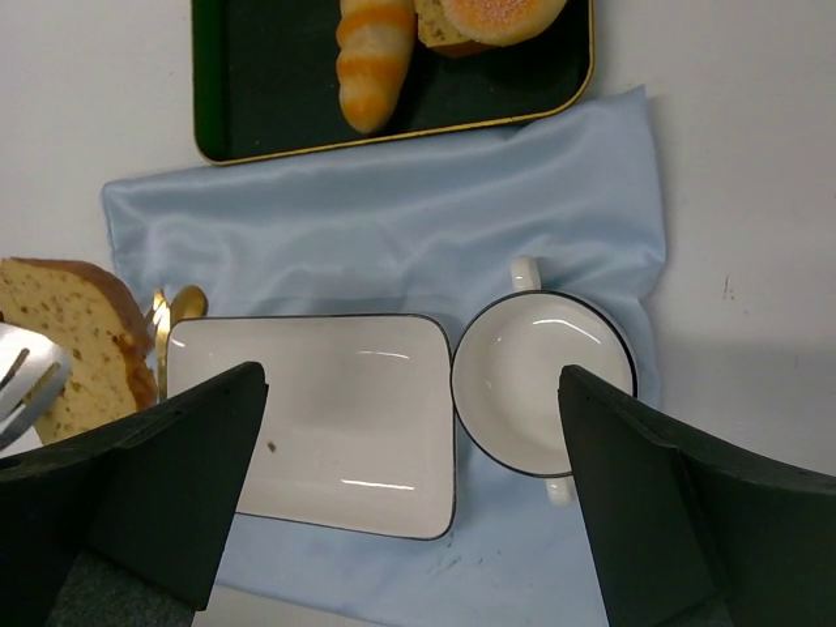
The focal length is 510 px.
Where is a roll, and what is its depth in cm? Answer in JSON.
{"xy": [371, 59], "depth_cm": 33.7}
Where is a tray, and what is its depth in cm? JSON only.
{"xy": [261, 77], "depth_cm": 41.8}
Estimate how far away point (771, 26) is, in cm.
28.9
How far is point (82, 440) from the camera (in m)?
0.090
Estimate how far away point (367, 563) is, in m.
0.383
